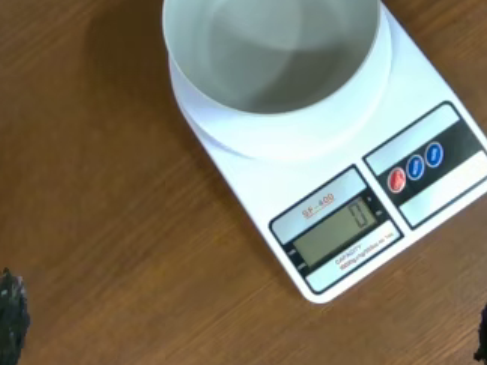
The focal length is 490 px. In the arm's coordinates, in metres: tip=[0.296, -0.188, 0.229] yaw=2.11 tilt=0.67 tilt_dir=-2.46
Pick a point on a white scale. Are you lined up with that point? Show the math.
White scale: at (343, 206)
Spot straight below the gripper: (300, 263)
Error right in the picture ~ 0.027 m
Error up in the picture ~ 0.035 m
Picture right, in the arm's axes = (cos(yaw), sin(yaw)) = (cos(2.11), sin(2.11)) = (-0.513, 0.858)
Picture up, in the arm's axes = (-sin(yaw), cos(yaw)) = (-0.858, -0.513)
Move = error right * picture right + error up * picture up = 0.027 * (-0.513, 0.858) + 0.035 * (-0.858, -0.513) = (-0.044, 0.005) m
New position = tip + move = (0.296, -0.188) + (-0.044, 0.005) = (0.252, -0.183) m
Distance to move = sqrt((-0.044)**2 + 0.005**2) = 0.044 m
Lined up (within 0.02 m)? 0.044 >= 0.02, so no
